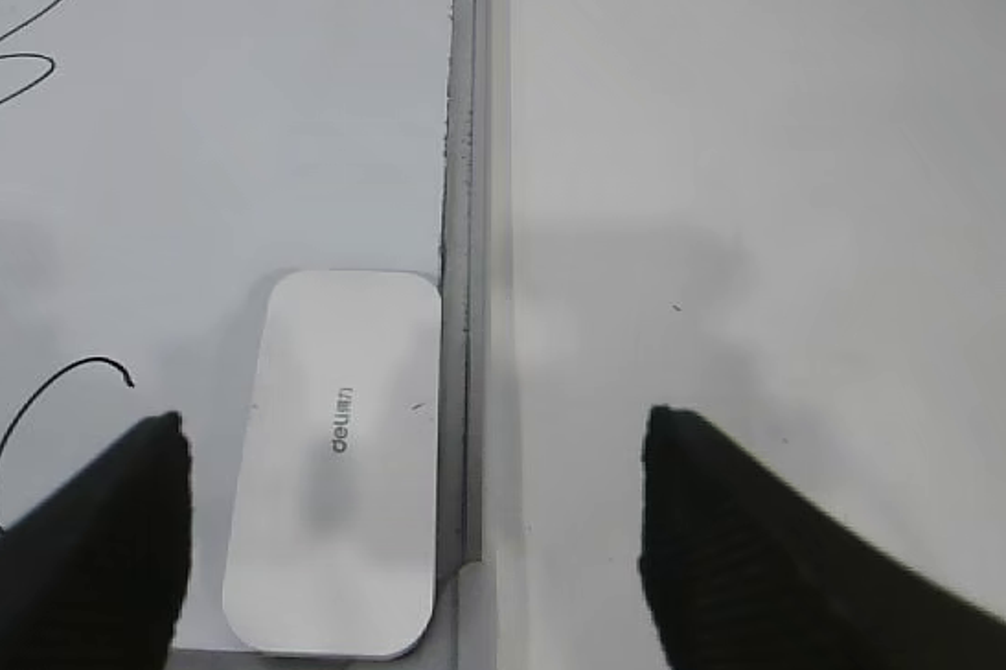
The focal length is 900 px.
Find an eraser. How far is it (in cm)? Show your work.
Pixel: (335, 462)
Edges: (324, 653), (345, 271)
Apparent size = √((345 − 324)² + (653 − 271)²) = 383 px
Actual size ≈ 13.2 cm
Depth = focal length × actual size / apparent size = 900 × 13.2 / 383 = 31.0 cm
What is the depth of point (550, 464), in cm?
33.3
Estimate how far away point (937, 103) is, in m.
0.436
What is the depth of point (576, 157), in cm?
41.6
